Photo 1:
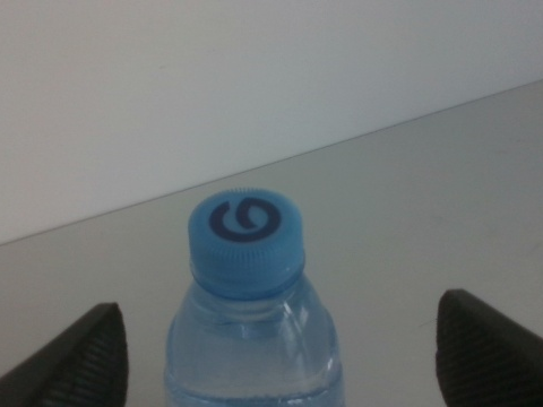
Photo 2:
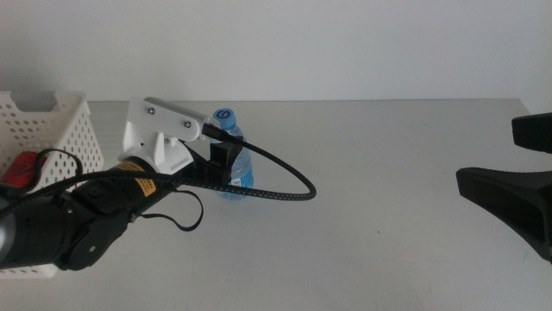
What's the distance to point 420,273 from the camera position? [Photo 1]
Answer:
~368 mm
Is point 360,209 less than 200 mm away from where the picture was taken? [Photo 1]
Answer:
No
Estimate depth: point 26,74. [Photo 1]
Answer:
~338 mm
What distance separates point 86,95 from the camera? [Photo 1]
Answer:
~364 mm
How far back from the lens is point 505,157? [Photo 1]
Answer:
~507 mm
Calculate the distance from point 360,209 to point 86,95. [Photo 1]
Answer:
~235 mm
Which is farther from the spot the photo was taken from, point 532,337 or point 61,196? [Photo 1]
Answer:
Point 61,196
